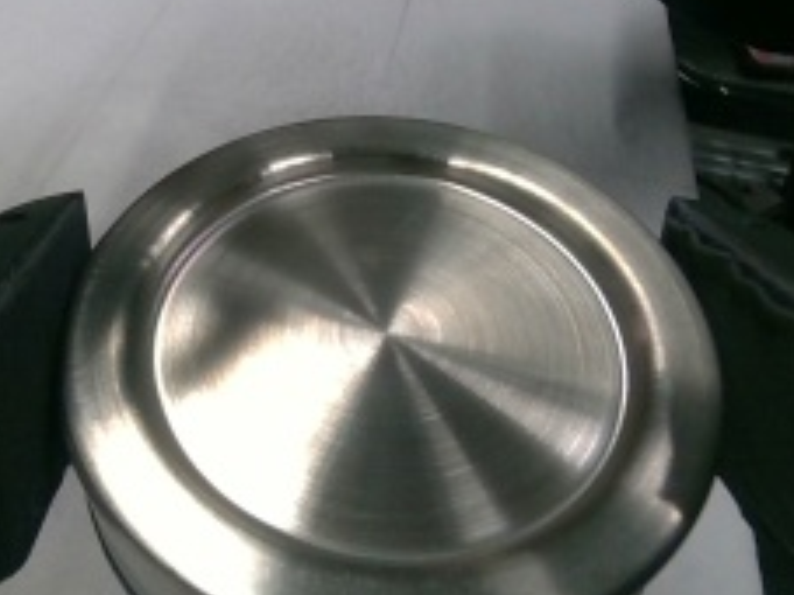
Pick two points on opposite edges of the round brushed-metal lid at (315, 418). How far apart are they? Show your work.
True span ≈ 6.9 cm
Edges: (68, 418), (715, 418)
Apparent span = 715 - 68 = 647 px
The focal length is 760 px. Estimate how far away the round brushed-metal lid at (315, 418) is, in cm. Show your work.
Distance = focal length · true span / apparent span = 760 · 6.9 / 647 = 8.1 cm
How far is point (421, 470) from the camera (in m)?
0.077
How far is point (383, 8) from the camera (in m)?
0.304
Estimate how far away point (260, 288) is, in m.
0.090
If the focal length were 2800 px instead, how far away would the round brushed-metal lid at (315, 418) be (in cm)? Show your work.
Distance = focal length · true span / apparent span = 2800 · 6.9 / 647 = 29.9 cm
